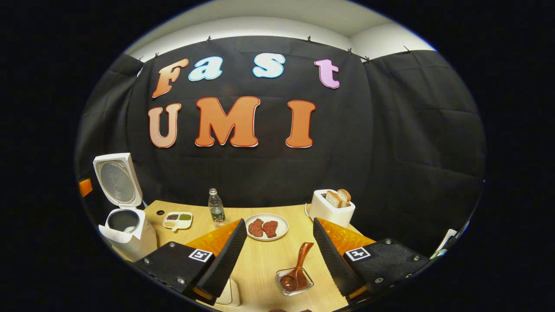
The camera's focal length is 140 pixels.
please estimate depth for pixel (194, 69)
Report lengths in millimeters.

~565 mm

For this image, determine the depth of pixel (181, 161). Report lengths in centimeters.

~68.2 cm

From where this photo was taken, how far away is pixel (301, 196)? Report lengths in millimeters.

~836 mm

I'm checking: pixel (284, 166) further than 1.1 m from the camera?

no

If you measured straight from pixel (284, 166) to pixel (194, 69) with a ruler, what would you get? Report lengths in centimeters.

~91.3 cm

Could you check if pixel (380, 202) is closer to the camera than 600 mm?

no

